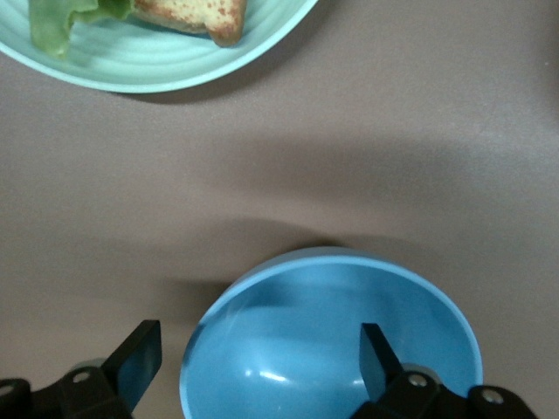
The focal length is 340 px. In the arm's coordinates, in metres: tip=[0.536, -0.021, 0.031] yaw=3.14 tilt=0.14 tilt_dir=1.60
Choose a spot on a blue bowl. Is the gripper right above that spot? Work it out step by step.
Blue bowl: at (272, 353)
Going straight down, the gripper lands at: (263, 310)
Offset right in the image ≈ 0.005 m
Offset up in the image ≈ -0.028 m
Image right, in the arm's axes = (cos(yaw), sin(yaw)) = (cos(3.14), sin(3.14)) = (-1.000, 0.002)
Image up, in the arm's axes = (-sin(yaw), cos(yaw)) = (-0.002, -1.000)
Move = offset right × image right + offset up × image up = 0.005 × (-1.000, 0.002) + (-0.028) × (-0.002, -1.000) = (-0.005, 0.028) m
New position = tip + move = (0.536, -0.021) + (-0.005, 0.028) = (0.531, 0.007) m
Length of the move = √((-0.005)² + 0.028²) = 0.028 m
Lined up (within 0.02 m)? 0.028 ≥ 0.02, so no
